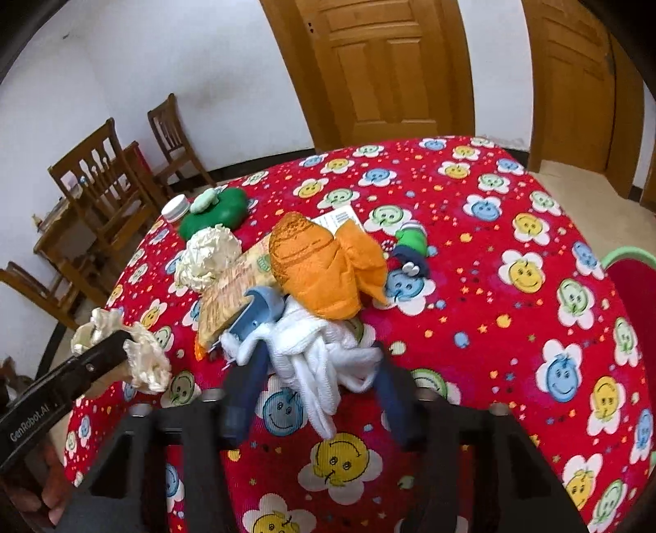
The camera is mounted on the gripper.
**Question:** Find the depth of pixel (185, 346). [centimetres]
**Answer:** about 17.5 cm

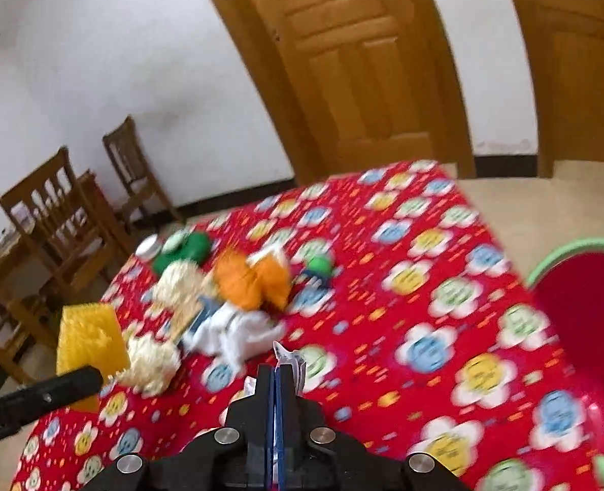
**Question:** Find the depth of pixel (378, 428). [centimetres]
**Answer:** about 15.8 cm

